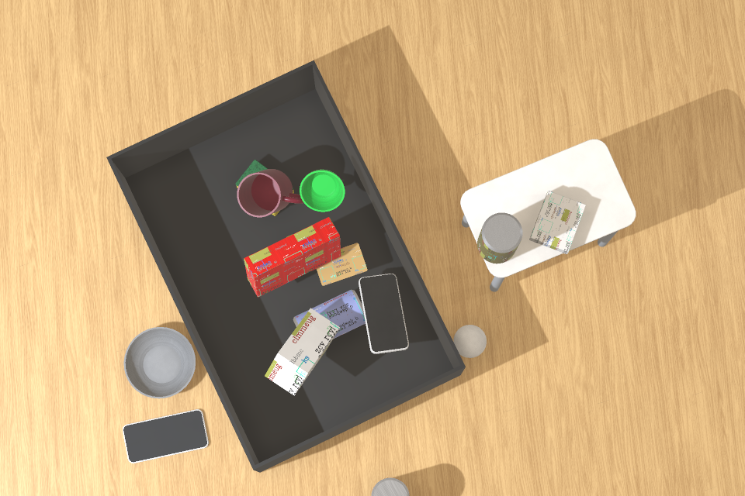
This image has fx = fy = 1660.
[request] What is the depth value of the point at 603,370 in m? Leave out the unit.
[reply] 3.00
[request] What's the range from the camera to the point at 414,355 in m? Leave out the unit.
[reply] 3.00
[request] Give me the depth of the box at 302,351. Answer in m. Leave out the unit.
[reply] 2.82
